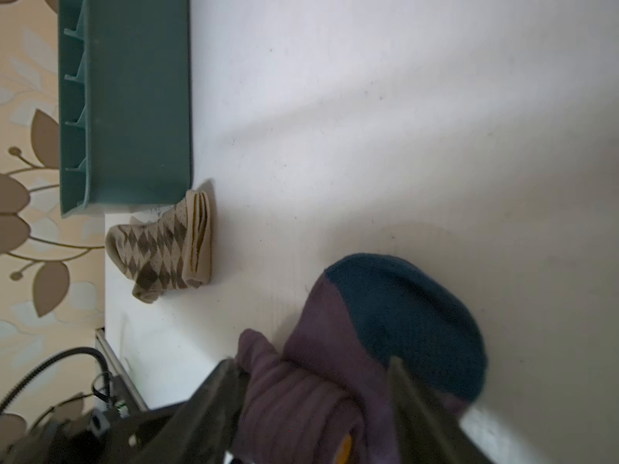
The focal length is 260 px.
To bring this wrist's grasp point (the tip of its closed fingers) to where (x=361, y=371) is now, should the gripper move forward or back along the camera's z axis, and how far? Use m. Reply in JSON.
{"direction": "forward", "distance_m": 0.023}

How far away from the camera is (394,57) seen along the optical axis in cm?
11.9

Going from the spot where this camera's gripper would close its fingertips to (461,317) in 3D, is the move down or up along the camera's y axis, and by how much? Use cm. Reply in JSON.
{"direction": "up", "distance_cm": 1.9}

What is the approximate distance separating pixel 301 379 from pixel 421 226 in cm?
9.1

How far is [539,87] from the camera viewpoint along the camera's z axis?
0.085 metres

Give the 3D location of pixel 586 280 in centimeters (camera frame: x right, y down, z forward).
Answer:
(8.6, 1.4, 8.0)

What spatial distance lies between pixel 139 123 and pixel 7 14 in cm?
59.8

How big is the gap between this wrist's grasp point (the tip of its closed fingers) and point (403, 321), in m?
0.041

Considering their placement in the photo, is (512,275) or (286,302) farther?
(286,302)

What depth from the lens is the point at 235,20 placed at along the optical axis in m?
0.211

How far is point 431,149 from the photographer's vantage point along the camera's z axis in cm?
10.9

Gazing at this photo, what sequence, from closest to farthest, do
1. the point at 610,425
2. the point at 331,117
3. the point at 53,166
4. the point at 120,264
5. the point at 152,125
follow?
the point at 610,425 → the point at 331,117 → the point at 152,125 → the point at 120,264 → the point at 53,166

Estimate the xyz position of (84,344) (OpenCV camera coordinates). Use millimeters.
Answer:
(-533, 249, 627)

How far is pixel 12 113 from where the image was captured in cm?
51.6

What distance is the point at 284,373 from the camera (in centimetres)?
13.8

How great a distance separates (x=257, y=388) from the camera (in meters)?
0.136

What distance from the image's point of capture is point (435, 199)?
0.357ft

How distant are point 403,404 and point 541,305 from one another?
5.6 cm

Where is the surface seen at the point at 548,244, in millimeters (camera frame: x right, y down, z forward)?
(79, 4, 86)

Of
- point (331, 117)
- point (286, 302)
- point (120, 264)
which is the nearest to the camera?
point (331, 117)

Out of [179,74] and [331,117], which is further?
[179,74]

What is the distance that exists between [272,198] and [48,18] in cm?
74.7

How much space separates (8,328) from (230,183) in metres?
0.664

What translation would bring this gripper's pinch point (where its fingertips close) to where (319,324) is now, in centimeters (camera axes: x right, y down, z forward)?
(0.5, -0.5, 3.7)

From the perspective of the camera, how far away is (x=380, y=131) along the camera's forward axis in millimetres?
124

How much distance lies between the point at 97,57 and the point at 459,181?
27.1cm

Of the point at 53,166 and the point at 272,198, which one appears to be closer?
the point at 272,198
